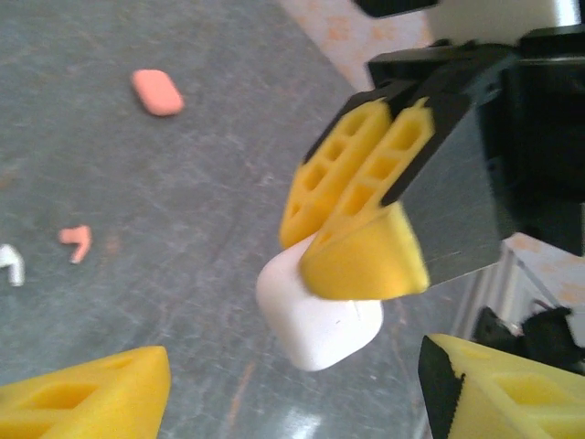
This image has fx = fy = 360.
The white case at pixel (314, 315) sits 0.124 m from the camera.
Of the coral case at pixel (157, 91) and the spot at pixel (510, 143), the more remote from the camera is the coral case at pixel (157, 91).
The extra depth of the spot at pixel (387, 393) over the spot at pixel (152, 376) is 0.318 m.
